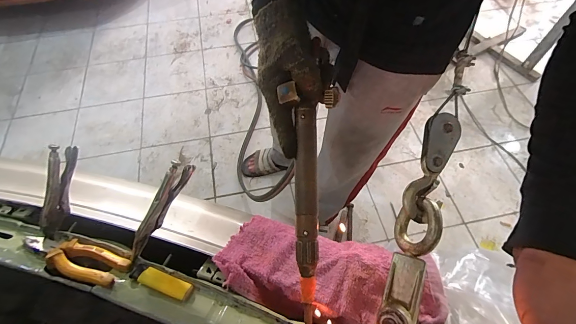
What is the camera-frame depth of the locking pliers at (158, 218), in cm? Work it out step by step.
Edge pixels: (190, 163), (129, 268)
Physical size across the line of sight ≈ 16.1 cm
Apparent size = √((190 - 129)² + (268 - 163)²) = 121 px
Focal length ≈ 310 px
Distance = focal length × physical size / apparent size = 310 × 16.1 / 121 = 41.2 cm
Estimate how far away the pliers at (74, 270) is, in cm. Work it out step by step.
Edge pixels: (23, 241), (131, 265)
Physical size across the line of sight ≈ 14.6 cm
Apparent size = √((131 - 23)² + (265 - 241)²) = 111 px
Distance = focal length × physical size / apparent size = 310 × 14.6 / 111 = 40.8 cm
